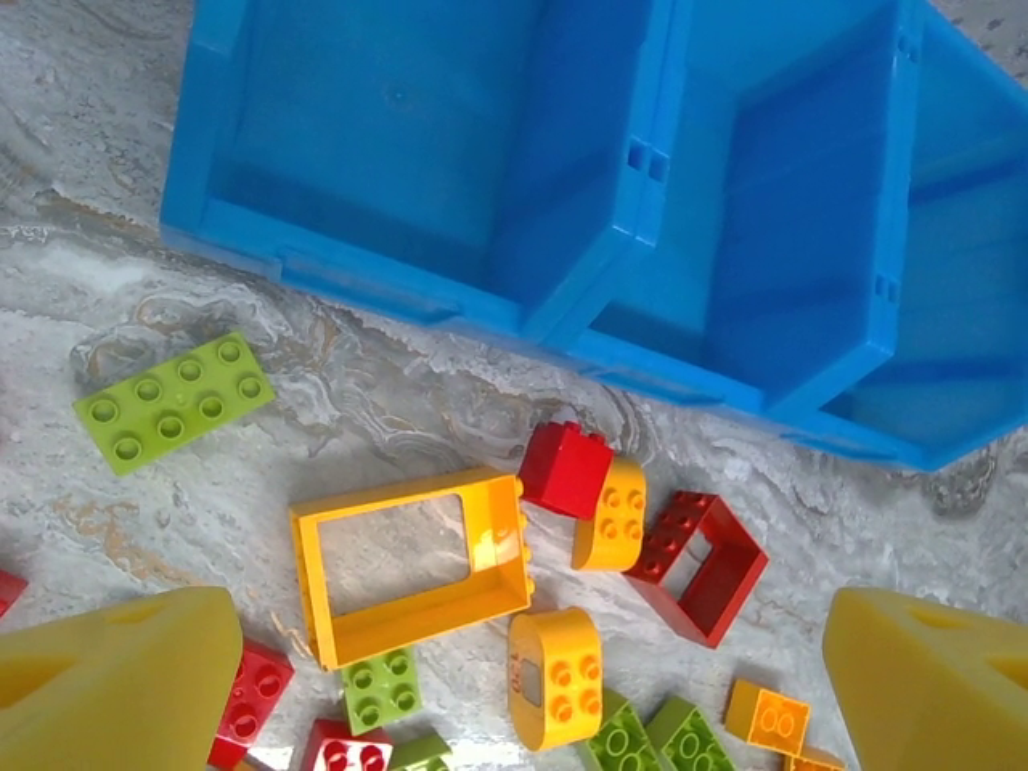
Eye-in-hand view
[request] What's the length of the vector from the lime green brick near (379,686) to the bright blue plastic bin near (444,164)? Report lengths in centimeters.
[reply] 24.7
